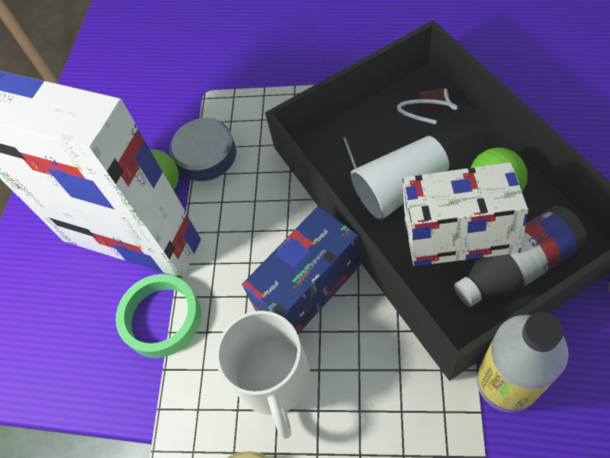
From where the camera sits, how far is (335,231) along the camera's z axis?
0.663m

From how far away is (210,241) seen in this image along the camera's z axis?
0.767 meters

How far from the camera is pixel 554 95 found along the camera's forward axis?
2.682ft

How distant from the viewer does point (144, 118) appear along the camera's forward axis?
34.69 inches

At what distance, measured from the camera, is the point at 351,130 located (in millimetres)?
822

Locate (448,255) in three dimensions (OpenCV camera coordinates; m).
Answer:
(0.153, 0.028, 0.646)

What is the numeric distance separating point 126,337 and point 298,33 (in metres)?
0.521

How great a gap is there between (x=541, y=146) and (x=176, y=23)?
0.593 metres

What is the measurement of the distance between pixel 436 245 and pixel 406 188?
6.7 cm

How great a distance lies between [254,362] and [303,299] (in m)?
0.101

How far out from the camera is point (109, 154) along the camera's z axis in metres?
0.539

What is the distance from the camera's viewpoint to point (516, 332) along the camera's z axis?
1.719ft

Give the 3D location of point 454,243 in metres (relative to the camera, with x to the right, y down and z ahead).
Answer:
(0.155, 0.015, 0.631)

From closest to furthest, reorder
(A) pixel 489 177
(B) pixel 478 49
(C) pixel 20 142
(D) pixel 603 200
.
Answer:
(C) pixel 20 142 < (A) pixel 489 177 < (D) pixel 603 200 < (B) pixel 478 49

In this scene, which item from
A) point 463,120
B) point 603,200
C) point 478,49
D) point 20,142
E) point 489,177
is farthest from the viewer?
point 478,49

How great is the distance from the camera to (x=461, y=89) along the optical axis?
818 mm

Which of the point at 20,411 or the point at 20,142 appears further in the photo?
the point at 20,411

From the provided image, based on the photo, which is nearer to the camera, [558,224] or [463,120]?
[558,224]

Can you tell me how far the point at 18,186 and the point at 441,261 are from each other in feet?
1.534

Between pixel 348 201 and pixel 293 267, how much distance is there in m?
0.157

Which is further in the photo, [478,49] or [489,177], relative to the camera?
[478,49]

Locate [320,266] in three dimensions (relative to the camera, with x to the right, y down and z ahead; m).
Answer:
(0.017, 0.040, 0.645)

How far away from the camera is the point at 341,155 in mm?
804
